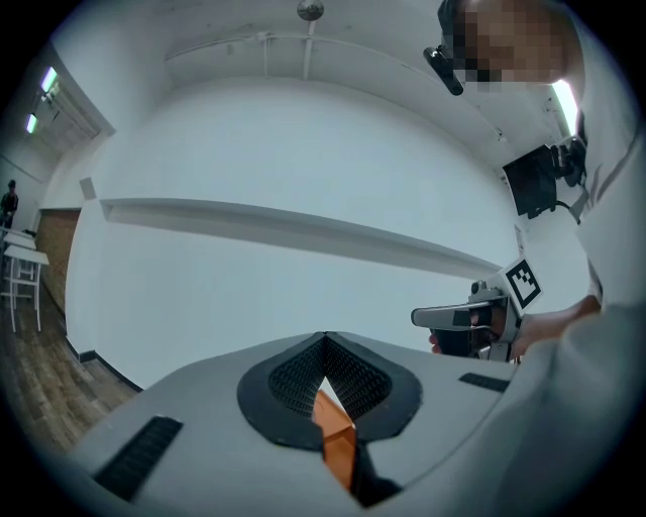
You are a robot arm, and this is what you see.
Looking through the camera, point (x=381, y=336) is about 86 cm away.
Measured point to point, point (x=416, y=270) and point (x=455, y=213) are 58 cm apart.
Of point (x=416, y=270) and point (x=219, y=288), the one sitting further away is point (x=416, y=270).
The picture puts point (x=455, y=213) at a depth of 95 cm.
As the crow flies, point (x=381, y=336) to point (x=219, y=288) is 101 cm.
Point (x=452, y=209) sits 95 cm from the camera.
